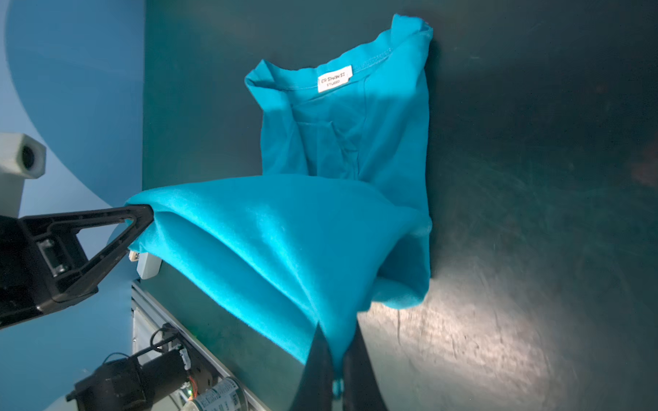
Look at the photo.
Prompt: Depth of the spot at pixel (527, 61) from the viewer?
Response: 164 mm

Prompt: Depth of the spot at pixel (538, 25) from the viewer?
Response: 159 mm

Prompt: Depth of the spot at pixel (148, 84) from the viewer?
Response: 533 mm

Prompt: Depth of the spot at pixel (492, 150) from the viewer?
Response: 179 mm

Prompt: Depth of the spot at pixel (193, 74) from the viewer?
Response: 417 mm

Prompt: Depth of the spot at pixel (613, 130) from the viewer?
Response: 144 mm

